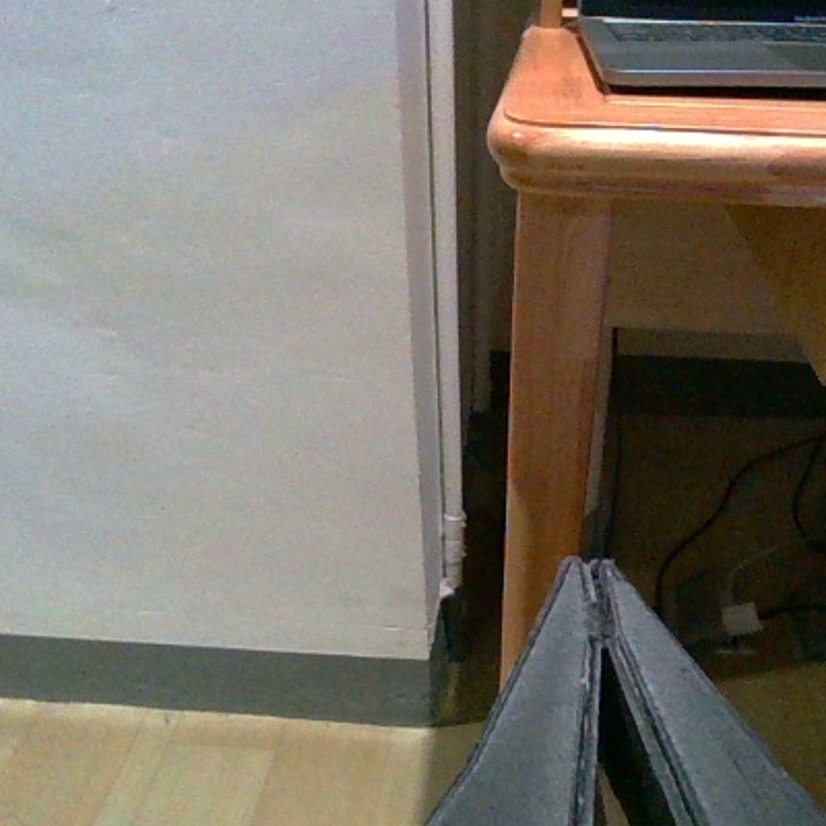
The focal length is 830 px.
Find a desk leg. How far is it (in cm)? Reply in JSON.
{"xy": [560, 259], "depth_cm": 33.6}
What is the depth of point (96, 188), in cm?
63.2
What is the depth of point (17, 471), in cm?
78.5
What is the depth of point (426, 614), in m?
0.87
